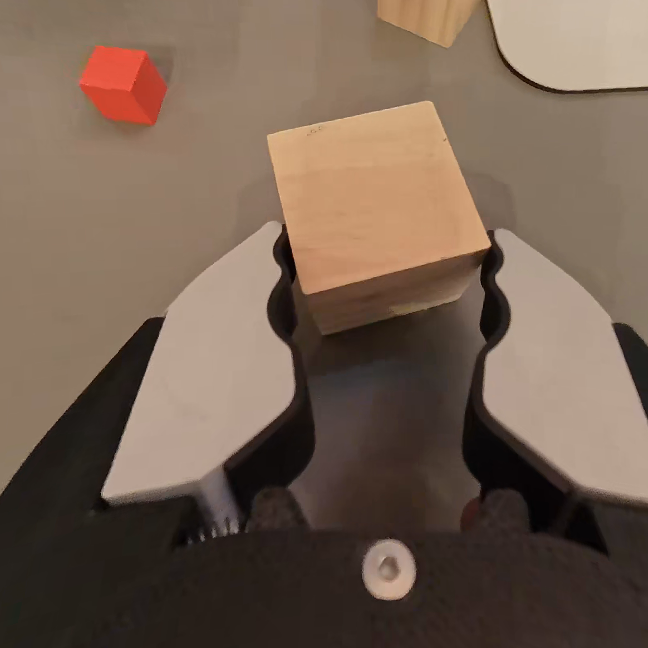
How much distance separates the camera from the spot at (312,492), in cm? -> 15.2
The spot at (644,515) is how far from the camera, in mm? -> 59
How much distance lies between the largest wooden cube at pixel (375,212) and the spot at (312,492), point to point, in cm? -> 9.0
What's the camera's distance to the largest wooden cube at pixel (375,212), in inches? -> 4.6
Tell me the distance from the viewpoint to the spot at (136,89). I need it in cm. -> 17.2
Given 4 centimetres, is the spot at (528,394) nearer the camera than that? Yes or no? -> No
